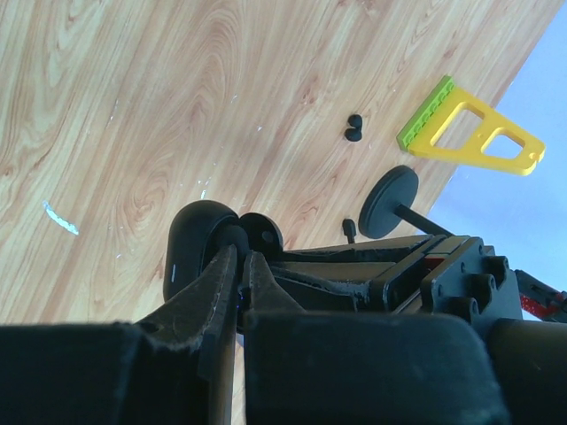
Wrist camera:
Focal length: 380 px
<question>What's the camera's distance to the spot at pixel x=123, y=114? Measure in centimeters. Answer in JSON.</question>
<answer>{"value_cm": 22.4}</answer>
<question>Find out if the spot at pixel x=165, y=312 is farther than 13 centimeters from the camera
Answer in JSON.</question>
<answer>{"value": false}</answer>
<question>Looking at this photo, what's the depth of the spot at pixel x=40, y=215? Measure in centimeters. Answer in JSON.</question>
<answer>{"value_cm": 22.0}</answer>
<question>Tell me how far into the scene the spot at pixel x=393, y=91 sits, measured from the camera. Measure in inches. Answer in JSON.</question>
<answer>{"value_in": 16.2}</answer>
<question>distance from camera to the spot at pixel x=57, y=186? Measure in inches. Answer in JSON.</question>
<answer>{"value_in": 8.6}</answer>
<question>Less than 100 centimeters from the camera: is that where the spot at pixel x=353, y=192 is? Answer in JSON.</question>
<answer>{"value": true}</answer>
